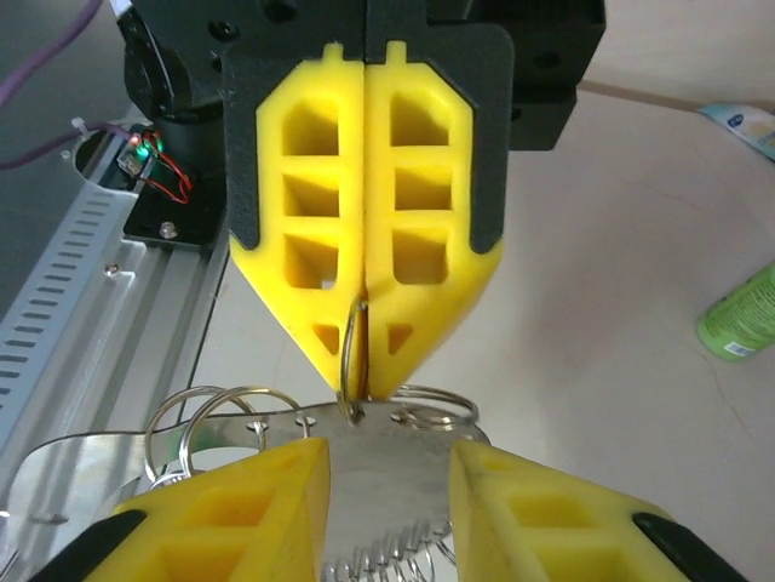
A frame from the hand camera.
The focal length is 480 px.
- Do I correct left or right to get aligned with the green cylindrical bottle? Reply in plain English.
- Measured against the claw, the green cylindrical bottle lies right.
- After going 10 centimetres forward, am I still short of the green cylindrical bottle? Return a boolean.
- True
